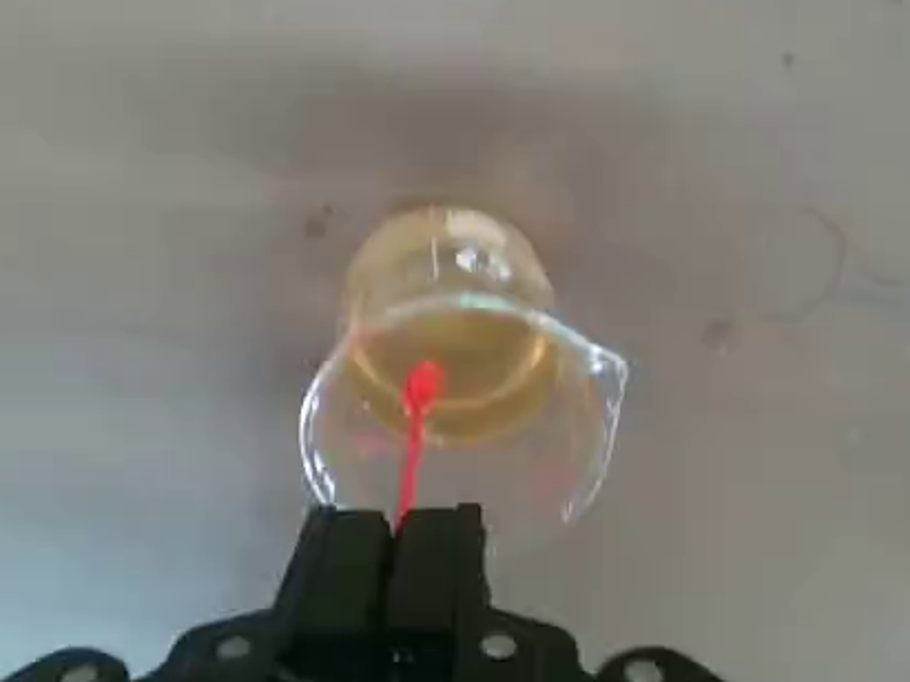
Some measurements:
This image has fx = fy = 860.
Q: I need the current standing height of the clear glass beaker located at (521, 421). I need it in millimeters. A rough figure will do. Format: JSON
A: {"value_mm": 94}
